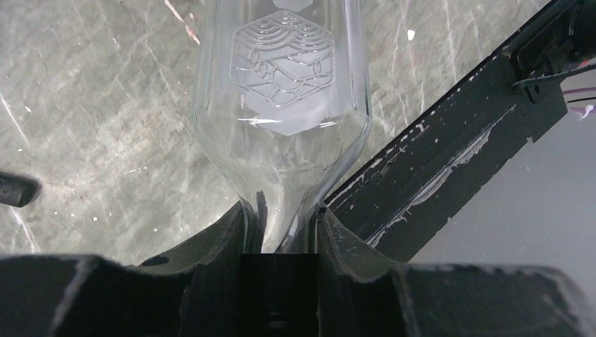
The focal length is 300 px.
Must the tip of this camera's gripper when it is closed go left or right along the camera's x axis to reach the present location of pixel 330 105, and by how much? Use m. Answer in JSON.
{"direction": "right", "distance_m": 0.019}

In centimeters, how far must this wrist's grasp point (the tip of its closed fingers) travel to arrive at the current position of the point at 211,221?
13.5

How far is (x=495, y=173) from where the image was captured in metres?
0.355

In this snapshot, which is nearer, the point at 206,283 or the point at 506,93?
the point at 206,283

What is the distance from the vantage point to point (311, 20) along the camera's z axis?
0.117m

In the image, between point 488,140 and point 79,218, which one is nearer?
point 79,218

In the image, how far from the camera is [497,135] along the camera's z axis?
1.134ft

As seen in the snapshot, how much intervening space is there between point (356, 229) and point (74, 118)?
259 millimetres

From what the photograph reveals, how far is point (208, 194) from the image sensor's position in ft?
0.848

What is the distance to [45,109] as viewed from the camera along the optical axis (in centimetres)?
21.4

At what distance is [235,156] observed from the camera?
0.108 m

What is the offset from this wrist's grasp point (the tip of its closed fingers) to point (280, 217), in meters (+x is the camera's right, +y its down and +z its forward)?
(-0.001, 0.002, -0.027)

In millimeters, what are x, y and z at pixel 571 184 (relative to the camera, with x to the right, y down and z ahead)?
(367, 20, 402)

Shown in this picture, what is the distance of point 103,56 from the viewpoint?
22.0 cm

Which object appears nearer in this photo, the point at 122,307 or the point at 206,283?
the point at 122,307

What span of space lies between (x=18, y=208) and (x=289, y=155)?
22.8 cm

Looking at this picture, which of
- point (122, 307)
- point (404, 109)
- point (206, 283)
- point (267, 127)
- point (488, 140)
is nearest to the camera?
point (122, 307)

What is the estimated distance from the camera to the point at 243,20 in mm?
114

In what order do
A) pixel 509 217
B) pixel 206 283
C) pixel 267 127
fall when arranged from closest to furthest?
pixel 206 283, pixel 267 127, pixel 509 217

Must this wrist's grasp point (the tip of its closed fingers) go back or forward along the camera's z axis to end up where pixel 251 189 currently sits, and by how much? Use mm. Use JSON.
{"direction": "back", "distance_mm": 32}

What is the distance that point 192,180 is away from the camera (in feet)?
0.830

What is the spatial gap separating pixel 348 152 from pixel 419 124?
223 mm

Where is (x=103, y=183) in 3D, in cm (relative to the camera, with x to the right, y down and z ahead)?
(-14.9, 1.0, 23.2)

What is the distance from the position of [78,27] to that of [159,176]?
0.119 meters

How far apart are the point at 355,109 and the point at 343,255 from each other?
0.202ft

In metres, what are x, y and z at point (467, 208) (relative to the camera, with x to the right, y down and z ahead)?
(0.198, 0.044, 0.349)

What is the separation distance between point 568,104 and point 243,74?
448 mm
